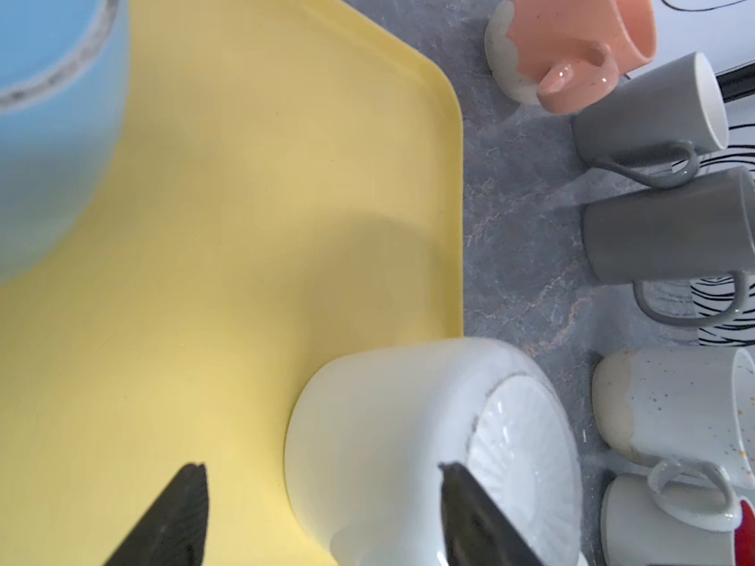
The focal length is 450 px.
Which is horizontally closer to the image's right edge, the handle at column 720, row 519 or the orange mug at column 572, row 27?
The handle

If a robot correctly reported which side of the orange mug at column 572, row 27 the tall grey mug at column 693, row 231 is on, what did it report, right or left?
Right

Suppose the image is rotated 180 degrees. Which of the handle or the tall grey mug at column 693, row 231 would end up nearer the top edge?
The handle

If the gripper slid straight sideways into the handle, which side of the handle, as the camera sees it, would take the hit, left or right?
Left

